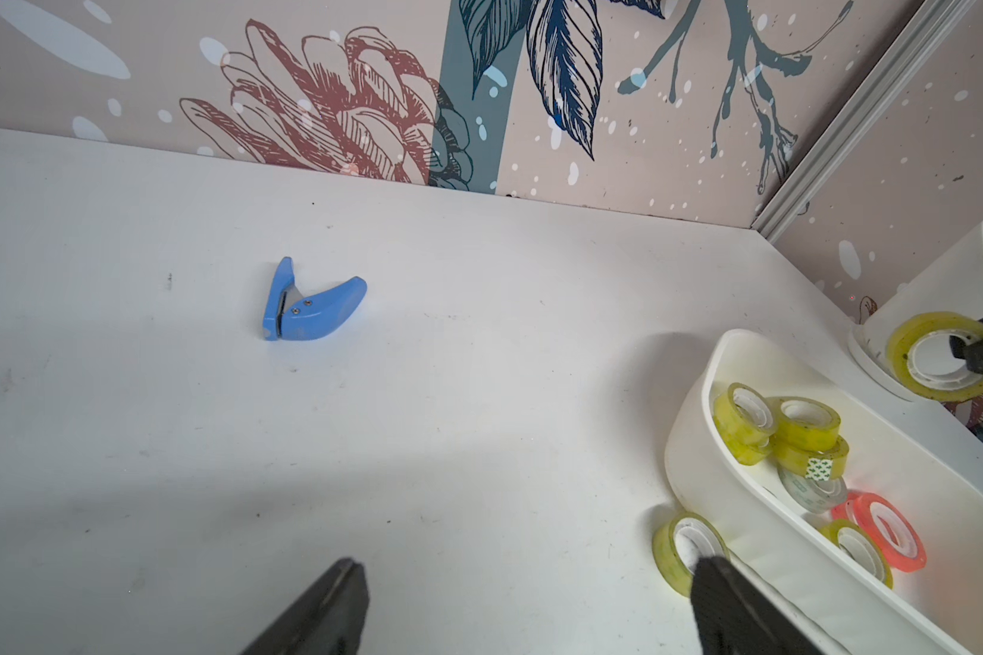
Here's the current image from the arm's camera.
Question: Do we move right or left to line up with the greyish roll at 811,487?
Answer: Easy: right.

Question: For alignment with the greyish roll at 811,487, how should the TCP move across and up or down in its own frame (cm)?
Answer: The gripper should go 22.0 cm right and 14.7 cm down.

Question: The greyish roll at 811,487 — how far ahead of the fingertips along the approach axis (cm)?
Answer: Looks like 17.0 cm.

